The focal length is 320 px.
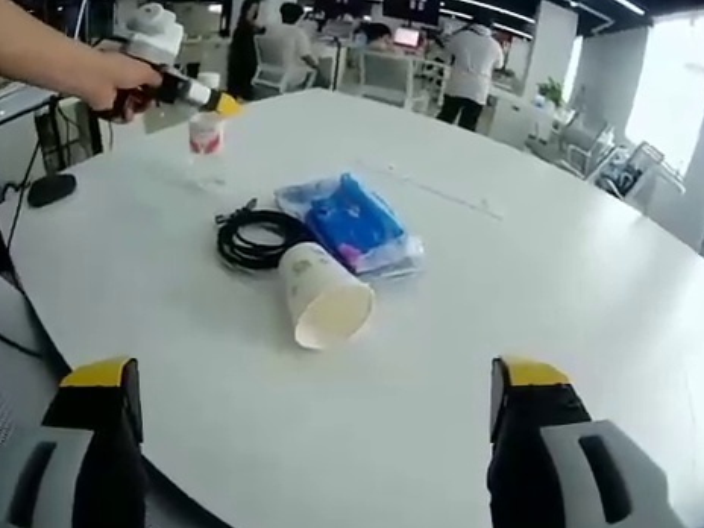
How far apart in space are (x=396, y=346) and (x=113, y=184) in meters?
0.49

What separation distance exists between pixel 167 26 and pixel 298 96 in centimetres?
80.2

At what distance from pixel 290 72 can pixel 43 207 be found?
109.57 inches

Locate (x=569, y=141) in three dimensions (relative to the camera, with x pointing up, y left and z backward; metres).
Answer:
(1.017, -2.038, -2.286)

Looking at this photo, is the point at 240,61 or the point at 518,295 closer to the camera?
the point at 518,295

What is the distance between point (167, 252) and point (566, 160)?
2.61m

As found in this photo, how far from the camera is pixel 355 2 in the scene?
2.65 metres

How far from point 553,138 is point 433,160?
2.50 m

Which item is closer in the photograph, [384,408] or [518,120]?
[384,408]

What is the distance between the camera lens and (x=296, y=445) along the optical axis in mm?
209

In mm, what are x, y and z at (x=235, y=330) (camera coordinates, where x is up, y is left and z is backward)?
(-63, 104, -277)

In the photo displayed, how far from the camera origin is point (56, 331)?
210mm

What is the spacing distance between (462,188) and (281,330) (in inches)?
18.52

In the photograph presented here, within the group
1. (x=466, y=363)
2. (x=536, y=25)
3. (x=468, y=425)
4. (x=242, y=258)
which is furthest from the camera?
(x=536, y=25)

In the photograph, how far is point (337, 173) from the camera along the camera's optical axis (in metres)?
0.55

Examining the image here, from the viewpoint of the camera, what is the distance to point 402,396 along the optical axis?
256mm

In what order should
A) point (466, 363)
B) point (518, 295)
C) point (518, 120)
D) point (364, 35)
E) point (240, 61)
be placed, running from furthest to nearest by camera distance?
1. point (240, 61)
2. point (518, 120)
3. point (364, 35)
4. point (518, 295)
5. point (466, 363)

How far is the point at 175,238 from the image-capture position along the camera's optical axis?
350 mm

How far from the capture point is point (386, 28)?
206.1 cm

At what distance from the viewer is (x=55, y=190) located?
1.126ft

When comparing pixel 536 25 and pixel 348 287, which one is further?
pixel 536 25

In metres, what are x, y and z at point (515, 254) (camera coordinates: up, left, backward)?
(0.009, -0.254, -0.454)

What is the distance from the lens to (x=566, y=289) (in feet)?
1.33
